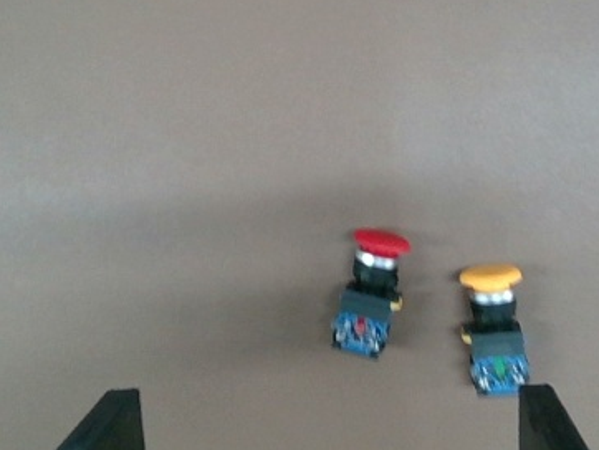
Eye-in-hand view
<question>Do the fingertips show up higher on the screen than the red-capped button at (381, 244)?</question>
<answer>no</answer>
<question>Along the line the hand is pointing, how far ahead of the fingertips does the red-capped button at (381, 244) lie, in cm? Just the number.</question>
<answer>24.3</answer>
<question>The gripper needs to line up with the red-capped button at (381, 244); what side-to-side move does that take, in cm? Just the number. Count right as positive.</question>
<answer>1.8</answer>
